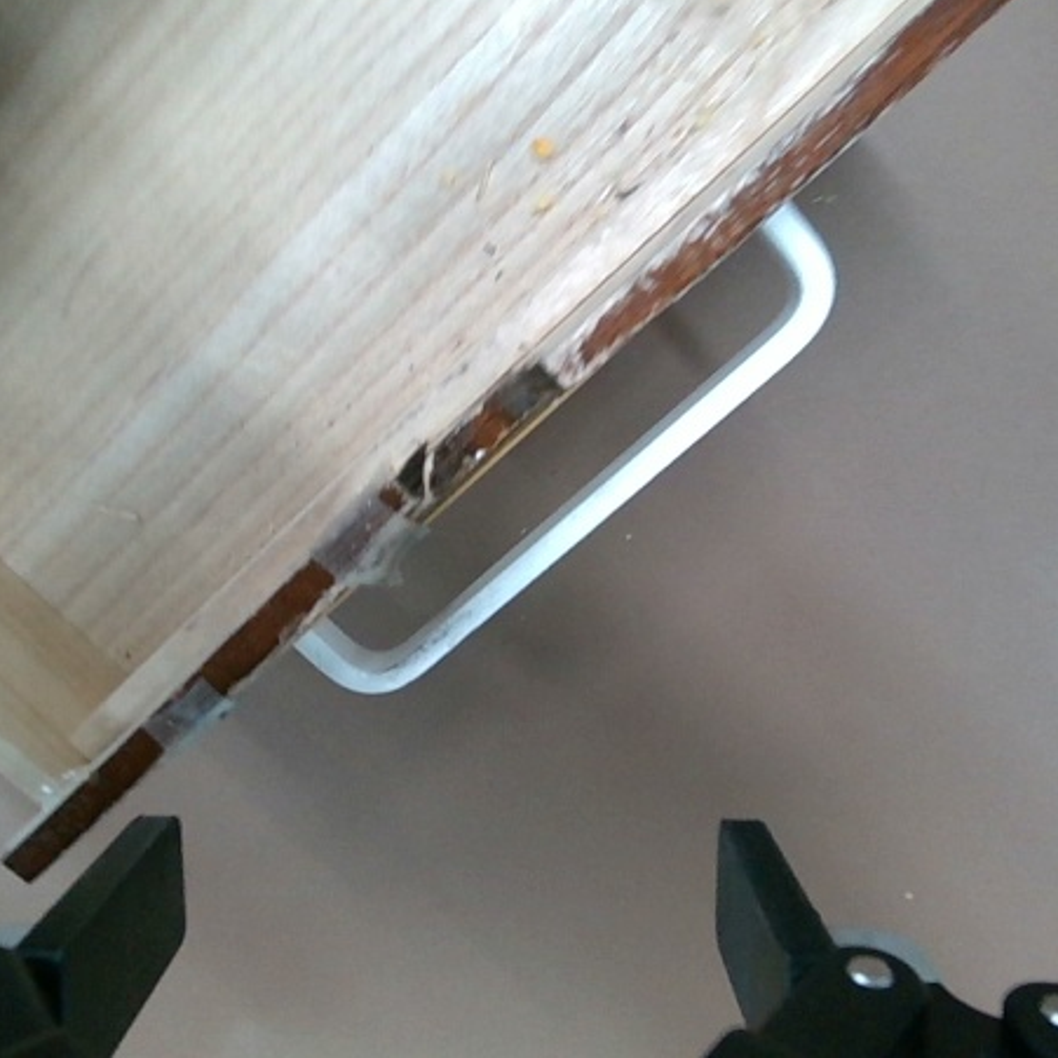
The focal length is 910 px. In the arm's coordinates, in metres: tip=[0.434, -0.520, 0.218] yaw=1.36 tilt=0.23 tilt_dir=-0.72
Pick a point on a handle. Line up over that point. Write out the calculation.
Handle: pixel (364, 669)
Going straight down, the gripper lands at: (546, 497)
Error right in the picture ≈ -0.041 m
Error up in the picture ≈ -0.009 m
Picture right, in the arm's axes = (cos(yaw), sin(yaw)) = (cos(1.36), sin(1.36)) = (0.209, 0.978)
Picture up, in the arm's axes = (-sin(yaw), cos(yaw)) = (-0.978, 0.209)
Move = error right × picture right + error up × picture up = -0.041 × (0.209, 0.978) + (-0.009) × (-0.978, 0.209) = (0.000, -0.042) m
Goal = tip + move = (0.434, -0.520) + (0.000, -0.042) = (0.434, -0.562) m
Length of the move = √(0.000² + (-0.042)²) = 0.042 m
Lined up already (within 0.02 m)? 0.042 ≥ 0.02, so no
